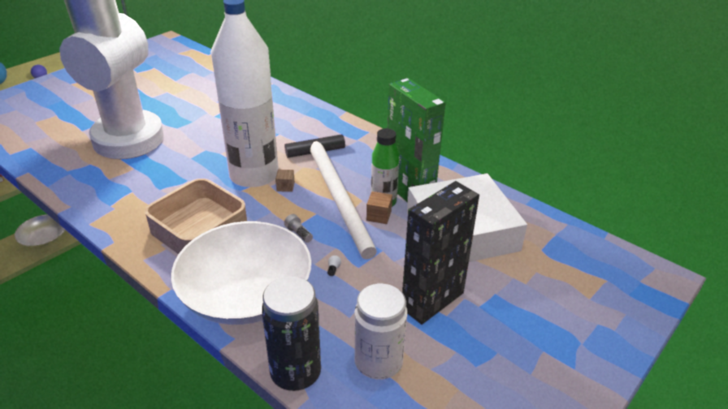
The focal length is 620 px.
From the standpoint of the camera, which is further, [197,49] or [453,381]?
[197,49]

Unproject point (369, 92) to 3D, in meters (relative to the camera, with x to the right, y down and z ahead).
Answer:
(0.023, -0.489, 2.733)

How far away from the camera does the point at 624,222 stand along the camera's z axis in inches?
81.12

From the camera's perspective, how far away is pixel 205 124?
1.24 meters

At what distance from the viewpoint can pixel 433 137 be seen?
95.6cm

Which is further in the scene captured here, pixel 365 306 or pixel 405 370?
pixel 405 370

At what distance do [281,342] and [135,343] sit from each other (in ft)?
3.59

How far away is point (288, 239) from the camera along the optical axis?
0.91 metres

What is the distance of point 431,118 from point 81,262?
1377 mm

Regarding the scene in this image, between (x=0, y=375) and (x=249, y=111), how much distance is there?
1089mm

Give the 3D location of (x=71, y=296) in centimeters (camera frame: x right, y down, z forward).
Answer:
(-82.9, 26.2, 177.1)

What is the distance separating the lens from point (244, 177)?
106.7 centimetres

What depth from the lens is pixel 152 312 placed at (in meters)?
1.73

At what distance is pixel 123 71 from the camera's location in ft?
3.48

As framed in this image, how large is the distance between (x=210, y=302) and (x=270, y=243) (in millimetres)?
125

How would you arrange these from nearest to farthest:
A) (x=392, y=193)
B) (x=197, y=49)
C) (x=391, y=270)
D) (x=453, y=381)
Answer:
(x=453, y=381) < (x=391, y=270) < (x=392, y=193) < (x=197, y=49)

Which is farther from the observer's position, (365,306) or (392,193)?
(392,193)

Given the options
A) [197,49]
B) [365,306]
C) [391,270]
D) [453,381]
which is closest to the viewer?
[365,306]

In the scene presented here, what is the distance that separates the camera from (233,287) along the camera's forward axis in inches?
34.92

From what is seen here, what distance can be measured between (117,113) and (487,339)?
29.37 inches

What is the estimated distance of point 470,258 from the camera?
3.068 ft

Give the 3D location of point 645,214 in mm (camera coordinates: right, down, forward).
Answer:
(945, 34, 2095)

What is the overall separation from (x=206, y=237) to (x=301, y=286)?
0.861 feet
